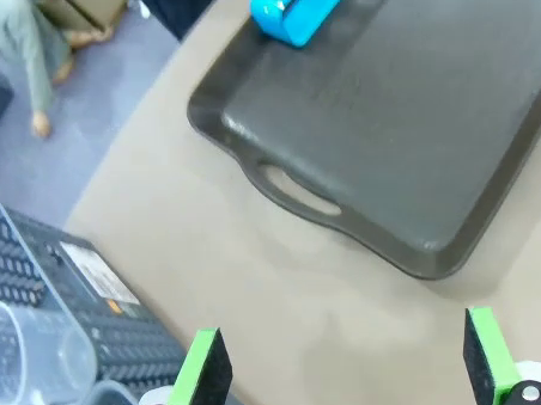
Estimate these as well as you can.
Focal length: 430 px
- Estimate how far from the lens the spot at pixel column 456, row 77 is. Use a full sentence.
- Along the camera's viewing axis, the spot at pixel column 456, row 77 is 33 centimetres out.
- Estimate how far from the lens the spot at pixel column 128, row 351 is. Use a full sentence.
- Along the camera's viewing axis, the spot at pixel column 128, row 351 is 30 centimetres out.
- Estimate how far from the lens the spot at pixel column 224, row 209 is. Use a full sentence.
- Along the camera's viewing axis, the spot at pixel column 224, row 209 is 39 centimetres out.
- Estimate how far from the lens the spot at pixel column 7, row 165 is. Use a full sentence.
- Along the camera's viewing axis, the spot at pixel column 7, row 165 is 214 centimetres out.
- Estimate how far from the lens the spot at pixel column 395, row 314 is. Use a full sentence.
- Along the camera's viewing axis, the spot at pixel column 395, row 314 is 31 centimetres out.
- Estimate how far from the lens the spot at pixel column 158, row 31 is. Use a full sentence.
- Along the camera's viewing axis, the spot at pixel column 158, row 31 is 189 centimetres out.
